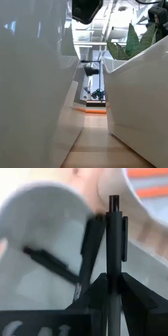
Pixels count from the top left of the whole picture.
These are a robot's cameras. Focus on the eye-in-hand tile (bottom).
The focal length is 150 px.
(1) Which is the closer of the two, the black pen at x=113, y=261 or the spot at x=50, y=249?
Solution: The black pen at x=113, y=261 is nearer the lens.
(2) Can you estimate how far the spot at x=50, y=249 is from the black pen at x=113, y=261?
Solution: Approximately 7.9 cm.
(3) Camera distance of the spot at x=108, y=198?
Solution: Approximately 14.7 cm.
